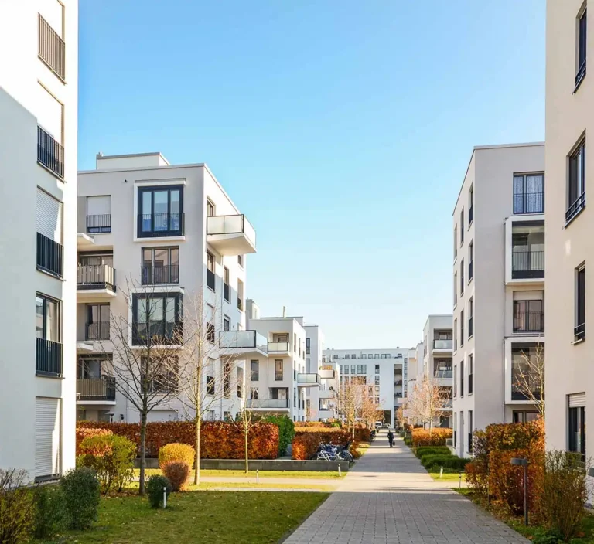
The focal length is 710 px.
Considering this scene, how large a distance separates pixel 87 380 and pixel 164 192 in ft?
32.9

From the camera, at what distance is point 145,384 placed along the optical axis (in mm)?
18953

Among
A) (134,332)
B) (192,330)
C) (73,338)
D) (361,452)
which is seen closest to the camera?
(73,338)

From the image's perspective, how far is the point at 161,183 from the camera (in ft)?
116

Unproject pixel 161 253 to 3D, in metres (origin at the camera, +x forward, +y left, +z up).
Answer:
(35.72, 6.82, 0.91)

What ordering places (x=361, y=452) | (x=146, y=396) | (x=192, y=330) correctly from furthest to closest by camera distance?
(x=361, y=452), (x=192, y=330), (x=146, y=396)

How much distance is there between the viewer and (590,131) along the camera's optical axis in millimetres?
16078

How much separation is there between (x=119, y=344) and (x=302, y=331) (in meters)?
36.3

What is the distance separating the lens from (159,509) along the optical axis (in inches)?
606

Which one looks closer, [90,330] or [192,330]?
[192,330]

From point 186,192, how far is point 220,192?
379 centimetres

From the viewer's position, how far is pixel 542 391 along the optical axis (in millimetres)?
28625

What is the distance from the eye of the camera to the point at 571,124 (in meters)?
17.6

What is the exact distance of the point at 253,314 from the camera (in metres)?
70.9

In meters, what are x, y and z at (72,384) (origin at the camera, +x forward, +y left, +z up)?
(21.72, 6.86, -3.44)

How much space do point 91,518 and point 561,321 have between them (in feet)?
39.7

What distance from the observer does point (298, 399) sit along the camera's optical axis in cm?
6438

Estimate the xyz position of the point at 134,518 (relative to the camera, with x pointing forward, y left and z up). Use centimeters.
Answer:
(1405, 320, -488)

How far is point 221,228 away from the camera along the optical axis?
36.1m

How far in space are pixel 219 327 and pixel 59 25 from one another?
61.4 ft

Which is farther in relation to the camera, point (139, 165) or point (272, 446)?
point (139, 165)

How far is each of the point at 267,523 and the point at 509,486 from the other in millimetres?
5597

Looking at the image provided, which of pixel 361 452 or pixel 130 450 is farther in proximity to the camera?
pixel 361 452
